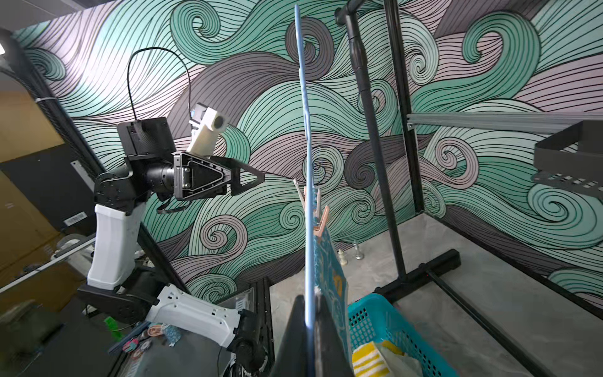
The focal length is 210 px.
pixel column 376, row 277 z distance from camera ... 71.2 cm
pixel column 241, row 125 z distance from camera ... 68.1 cm
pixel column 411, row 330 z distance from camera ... 43.5 cm
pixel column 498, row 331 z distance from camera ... 47.9 cm
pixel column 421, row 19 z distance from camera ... 63.0 cm
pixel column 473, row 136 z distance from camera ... 62.0 cm
